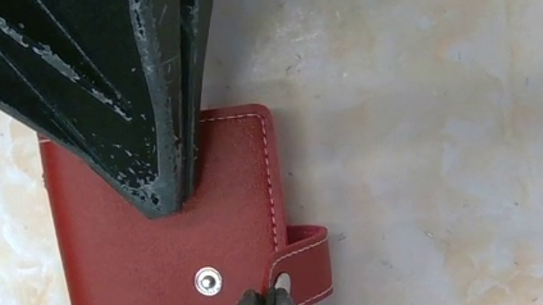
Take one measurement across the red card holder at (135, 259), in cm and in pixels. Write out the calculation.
Physical span ~ 7.8 cm
Edges: (66, 274), (300, 225)
Apparent span = sqrt((300 - 66)**2 + (274 - 225)**2) = 239 px
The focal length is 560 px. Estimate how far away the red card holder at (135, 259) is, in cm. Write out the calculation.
Depth = focal length * physical span / apparent span = 560 * 7.8 / 239 = 18.3 cm
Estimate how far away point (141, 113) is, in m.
0.131
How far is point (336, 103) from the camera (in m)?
0.178
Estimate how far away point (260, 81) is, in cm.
17.8
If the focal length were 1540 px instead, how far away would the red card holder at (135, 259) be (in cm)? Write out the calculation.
Depth = focal length * physical span / apparent span = 1540 * 7.8 / 239 = 50.3 cm
